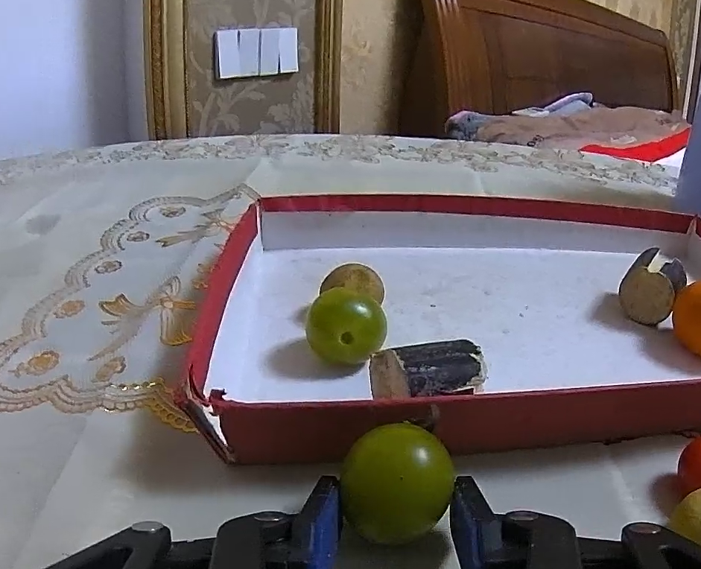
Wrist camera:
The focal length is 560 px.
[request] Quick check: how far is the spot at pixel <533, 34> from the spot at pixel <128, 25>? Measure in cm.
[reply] Approximately 110.1 cm.
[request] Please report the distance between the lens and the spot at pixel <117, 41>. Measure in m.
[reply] Its depth is about 0.866 m.
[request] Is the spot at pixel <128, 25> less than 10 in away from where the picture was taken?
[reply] no
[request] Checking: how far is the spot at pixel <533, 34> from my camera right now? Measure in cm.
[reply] 143.1 cm.
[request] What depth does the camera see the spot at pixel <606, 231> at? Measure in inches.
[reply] Looks like 14.1 in.
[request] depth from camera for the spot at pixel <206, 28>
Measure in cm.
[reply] Looks like 88.5 cm.
